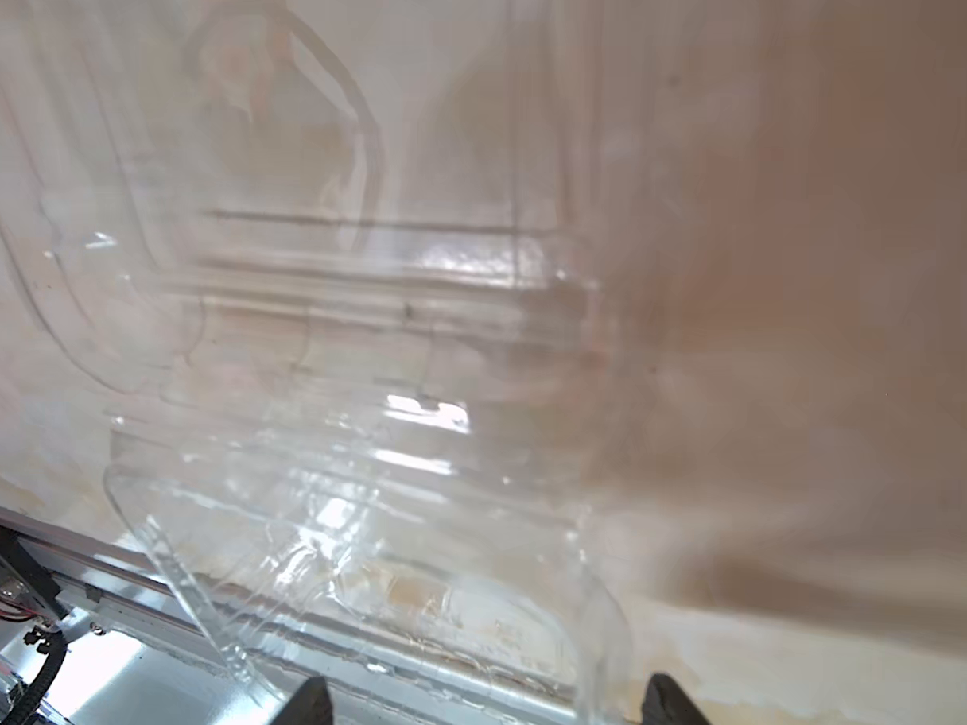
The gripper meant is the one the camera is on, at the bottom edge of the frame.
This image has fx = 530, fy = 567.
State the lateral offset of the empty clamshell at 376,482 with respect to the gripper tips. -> Left 24 mm
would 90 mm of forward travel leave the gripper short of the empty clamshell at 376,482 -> Nope
